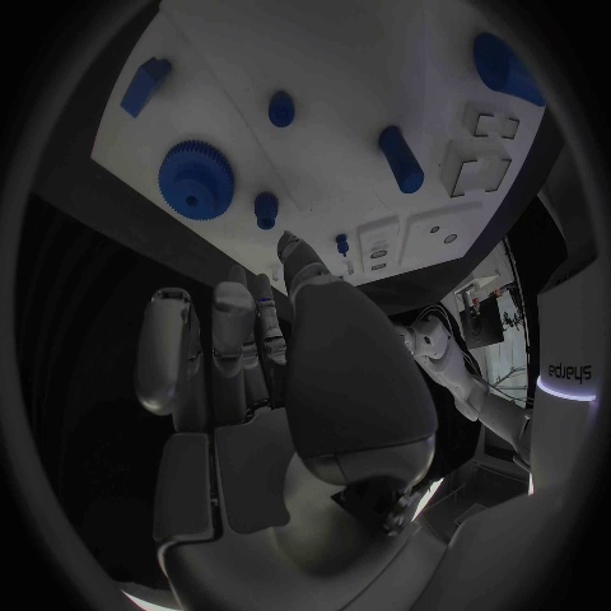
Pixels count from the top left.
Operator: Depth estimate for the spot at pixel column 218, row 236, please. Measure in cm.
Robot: About 17.8 cm
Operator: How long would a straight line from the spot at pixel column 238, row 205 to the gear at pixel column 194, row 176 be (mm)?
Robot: About 55 mm
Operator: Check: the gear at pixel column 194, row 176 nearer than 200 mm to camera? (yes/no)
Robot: Yes
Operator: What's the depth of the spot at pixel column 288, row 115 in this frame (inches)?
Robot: About 2.5 in
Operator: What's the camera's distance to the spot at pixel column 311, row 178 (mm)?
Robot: About 118 mm
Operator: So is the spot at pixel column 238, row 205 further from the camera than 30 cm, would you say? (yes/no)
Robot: No
